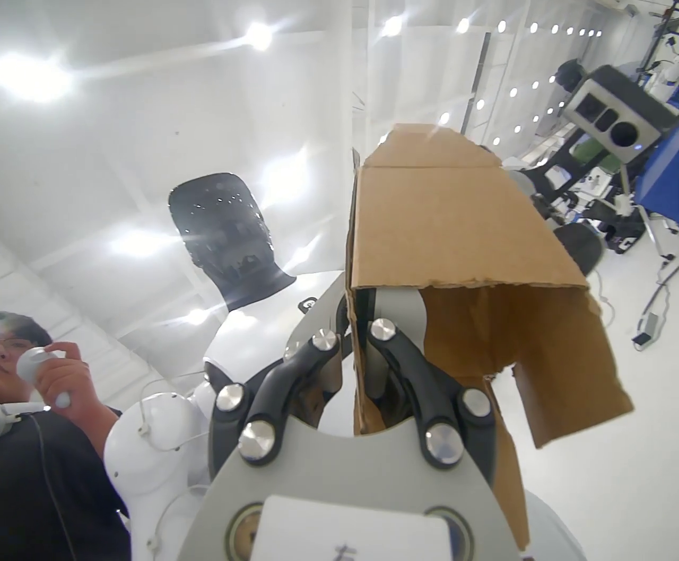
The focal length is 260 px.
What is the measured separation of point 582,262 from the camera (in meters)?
0.149

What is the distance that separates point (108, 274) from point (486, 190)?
17.944 feet

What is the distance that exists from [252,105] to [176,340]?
4309 millimetres

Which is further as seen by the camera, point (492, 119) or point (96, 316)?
point (492, 119)

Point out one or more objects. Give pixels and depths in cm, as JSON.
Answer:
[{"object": "carton", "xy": [451, 229], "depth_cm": 10.5}]

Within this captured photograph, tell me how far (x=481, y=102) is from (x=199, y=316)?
6957 mm

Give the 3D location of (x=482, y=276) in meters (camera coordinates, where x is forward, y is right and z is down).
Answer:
(0.086, 0.045, 0.002)

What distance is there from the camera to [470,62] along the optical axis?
4.497 metres

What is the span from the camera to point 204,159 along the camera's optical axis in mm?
3725

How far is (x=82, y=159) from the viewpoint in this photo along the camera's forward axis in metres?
3.154

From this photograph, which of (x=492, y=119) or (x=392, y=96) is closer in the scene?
(x=392, y=96)

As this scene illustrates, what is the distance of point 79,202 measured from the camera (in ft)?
11.077

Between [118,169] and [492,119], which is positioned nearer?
[118,169]

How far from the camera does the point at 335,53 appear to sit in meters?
3.483

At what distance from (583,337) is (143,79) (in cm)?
461.5

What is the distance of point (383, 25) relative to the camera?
140.55 inches

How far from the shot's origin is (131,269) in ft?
12.989

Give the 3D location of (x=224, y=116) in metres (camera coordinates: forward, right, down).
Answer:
(3.501, -1.768, -2.189)
